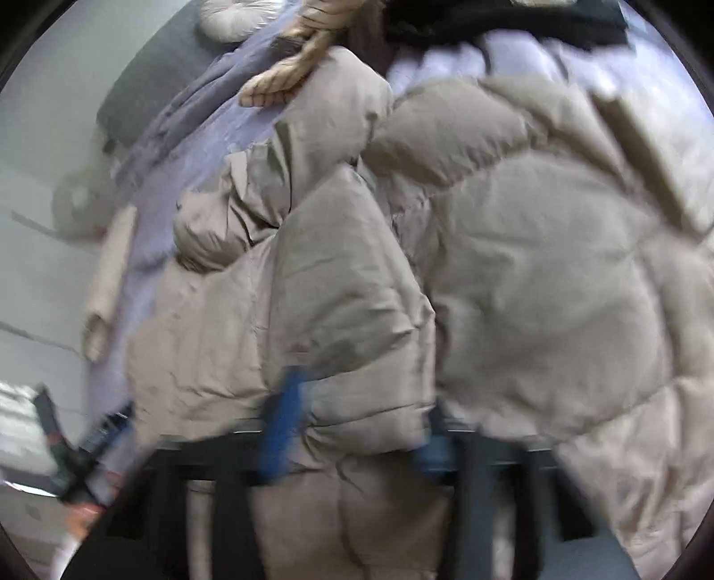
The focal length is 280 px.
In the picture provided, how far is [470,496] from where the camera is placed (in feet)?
0.152

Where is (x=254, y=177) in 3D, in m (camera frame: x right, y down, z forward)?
(-0.063, -0.086, 0.167)

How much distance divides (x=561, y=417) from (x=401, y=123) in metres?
0.143

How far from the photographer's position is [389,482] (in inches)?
3.50

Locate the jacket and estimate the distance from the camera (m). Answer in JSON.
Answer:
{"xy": [535, 267], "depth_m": 0.077}

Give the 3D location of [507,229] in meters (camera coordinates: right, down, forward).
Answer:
(0.059, -0.027, 0.085)

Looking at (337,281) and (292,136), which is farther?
(292,136)

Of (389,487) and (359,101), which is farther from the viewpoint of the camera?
(359,101)

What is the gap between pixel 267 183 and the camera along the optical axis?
16.1 cm

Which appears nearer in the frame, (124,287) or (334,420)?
(334,420)

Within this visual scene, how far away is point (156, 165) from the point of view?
686 mm

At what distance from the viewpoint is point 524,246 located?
80mm

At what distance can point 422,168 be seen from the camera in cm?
11.0

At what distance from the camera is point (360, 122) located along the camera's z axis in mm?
131

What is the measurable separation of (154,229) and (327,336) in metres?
0.476

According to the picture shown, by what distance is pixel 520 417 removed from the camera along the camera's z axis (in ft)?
0.232

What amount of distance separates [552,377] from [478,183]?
7.9cm

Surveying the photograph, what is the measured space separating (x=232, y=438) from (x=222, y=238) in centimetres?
14.5
